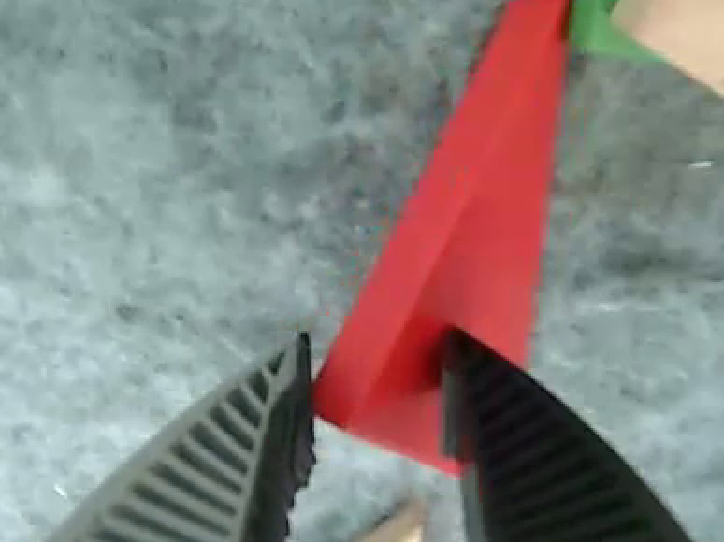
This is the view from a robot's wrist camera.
- depth check: the point at (285, 374) vs the point at (696, 456), which is farther
Format: JSON
- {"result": "point at (696, 456)"}
- What is the depth value of the point at (410, 251), in meters? Format: JSON
- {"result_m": 0.112}
- How far is the point at (315, 479) from me, looking through this camera, in meters? Format: JSON
- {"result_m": 0.147}
- Hey, which is nearer the camera, the point at (719, 6) or the point at (659, 305)? Format: JSON
- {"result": "point at (719, 6)"}
- the depth at the point at (575, 139), in meters? Format: JSON
- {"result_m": 0.115}
